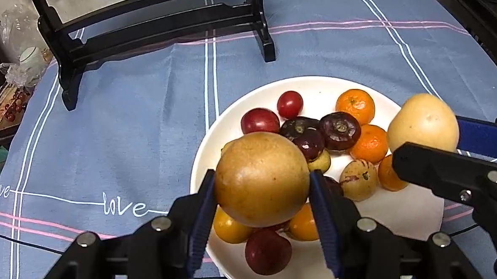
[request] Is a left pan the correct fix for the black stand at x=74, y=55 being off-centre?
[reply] yes
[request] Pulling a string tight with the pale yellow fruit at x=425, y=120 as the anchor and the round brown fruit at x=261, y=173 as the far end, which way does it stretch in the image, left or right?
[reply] left
